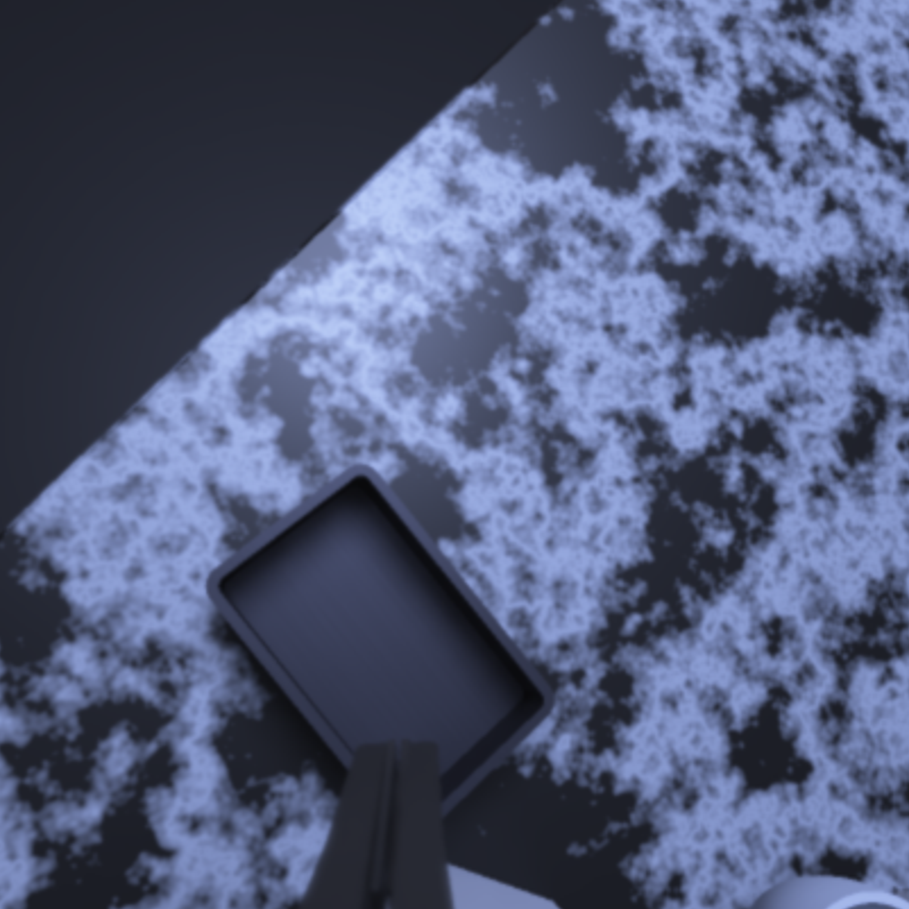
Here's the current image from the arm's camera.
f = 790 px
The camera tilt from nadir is 16°.
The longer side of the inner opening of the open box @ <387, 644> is 9 centimeters.
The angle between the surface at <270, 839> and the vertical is 90°.
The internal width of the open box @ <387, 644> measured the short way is 5 centimeters.
